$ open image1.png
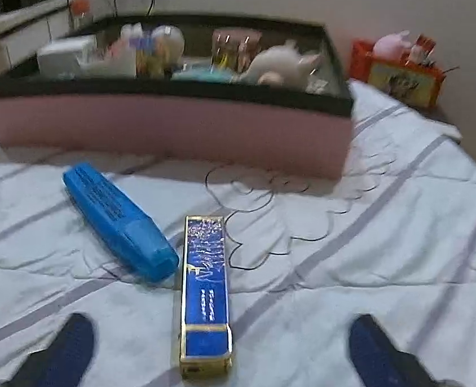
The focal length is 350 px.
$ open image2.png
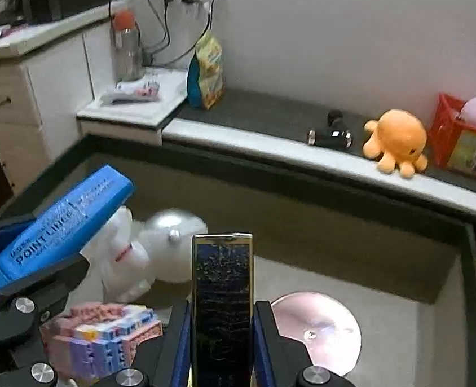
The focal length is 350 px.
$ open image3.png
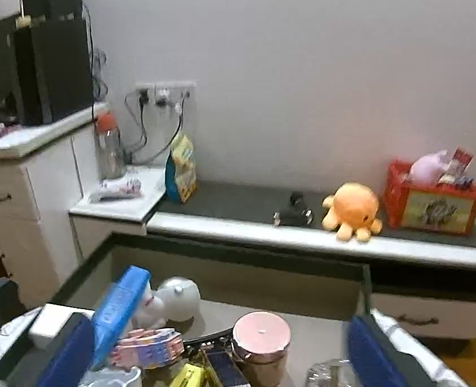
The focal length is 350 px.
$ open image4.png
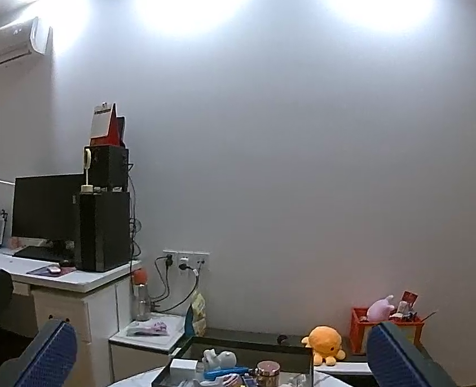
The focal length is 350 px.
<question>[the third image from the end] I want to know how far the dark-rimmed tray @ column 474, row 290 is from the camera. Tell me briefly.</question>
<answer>Maybe 5.9 in.</answer>
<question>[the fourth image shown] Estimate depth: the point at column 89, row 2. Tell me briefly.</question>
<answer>It's about 73.8 in away.</answer>
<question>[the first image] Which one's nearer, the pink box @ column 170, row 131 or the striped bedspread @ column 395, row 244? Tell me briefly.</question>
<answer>The striped bedspread, I think.</answer>
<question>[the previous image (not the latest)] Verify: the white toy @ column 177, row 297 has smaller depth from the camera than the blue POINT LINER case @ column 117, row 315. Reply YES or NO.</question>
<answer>NO</answer>
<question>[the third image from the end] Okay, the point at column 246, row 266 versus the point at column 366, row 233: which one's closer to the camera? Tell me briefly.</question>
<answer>Closer: the point at column 246, row 266</answer>
